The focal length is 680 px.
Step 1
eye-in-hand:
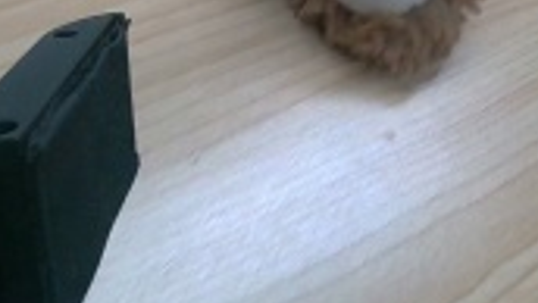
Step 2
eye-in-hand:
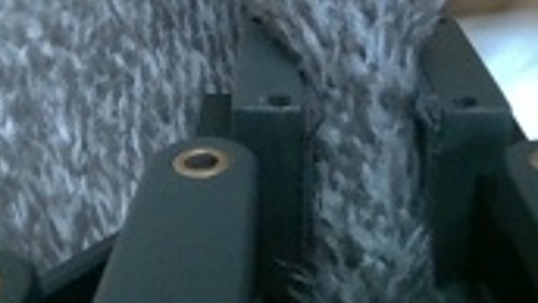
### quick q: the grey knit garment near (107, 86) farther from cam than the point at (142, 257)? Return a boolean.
True

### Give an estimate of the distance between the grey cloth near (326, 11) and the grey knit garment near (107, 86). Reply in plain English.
Measured in 3D, the distance from the grey cloth near (326, 11) to the grey knit garment near (107, 86) is 83 mm.

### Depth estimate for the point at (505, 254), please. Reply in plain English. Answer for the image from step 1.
The point at (505, 254) lies at roughly 178 mm from the camera.

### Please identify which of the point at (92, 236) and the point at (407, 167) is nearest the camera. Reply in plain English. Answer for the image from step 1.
Between the point at (407, 167) and the point at (92, 236), the nearer to the camera turns out to be the point at (92, 236).

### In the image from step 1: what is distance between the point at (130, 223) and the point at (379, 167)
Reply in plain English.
The 3D distance between the point at (130, 223) and the point at (379, 167) comes to 67 mm.

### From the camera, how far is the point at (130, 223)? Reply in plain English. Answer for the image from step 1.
The picture puts the point at (130, 223) at a depth of 165 mm.

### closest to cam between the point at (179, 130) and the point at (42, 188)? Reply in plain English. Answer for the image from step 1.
Checking the point at (179, 130) against the point at (42, 188), the one with less depth is the point at (42, 188).

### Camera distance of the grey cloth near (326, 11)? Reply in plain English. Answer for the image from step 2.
The camera sees the grey cloth near (326, 11) at a depth of 93 mm.

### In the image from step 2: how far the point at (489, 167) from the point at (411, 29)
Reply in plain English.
The direct distance between the point at (489, 167) and the point at (411, 29) works out to 22 mm.

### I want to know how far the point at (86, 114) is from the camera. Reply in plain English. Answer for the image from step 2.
The picture puts the point at (86, 114) at a depth of 159 mm.

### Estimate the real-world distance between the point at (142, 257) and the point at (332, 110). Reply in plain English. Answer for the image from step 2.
The Euclidean distance from the point at (142, 257) to the point at (332, 110) measures 36 mm.

